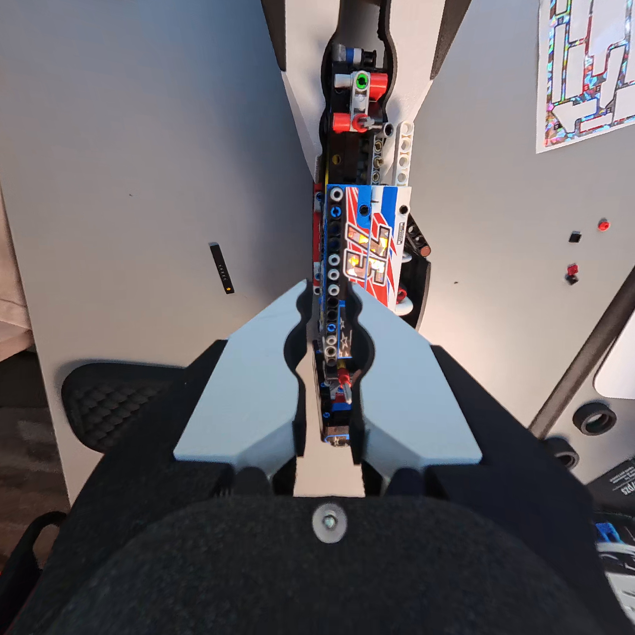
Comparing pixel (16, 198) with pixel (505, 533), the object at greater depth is pixel (16, 198).
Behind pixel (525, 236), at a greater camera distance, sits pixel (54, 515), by 71 centimetres.
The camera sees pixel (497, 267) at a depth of 28 centimetres.
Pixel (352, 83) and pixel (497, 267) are 23 centimetres apart.
